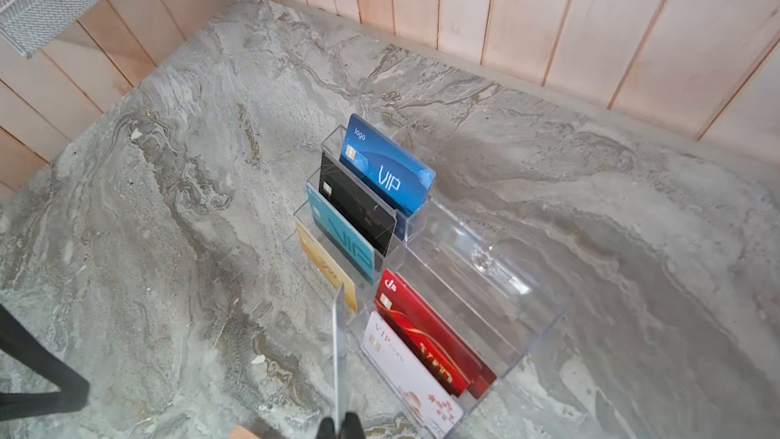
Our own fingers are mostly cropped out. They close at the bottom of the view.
The white card near (434,408) lies roughly 177 millimetres from the fingertips.
The gripper is lined up with the blue card near (373,156) once it moves 31 millimetres to the right and 11 millimetres up.
Right now, the black card near (373,218) is 184 millimetres from the gripper tips.
Ignoring sideways offset, the blue card near (373,156) is ahead of the fingertips along the gripper's axis by 203 millimetres.
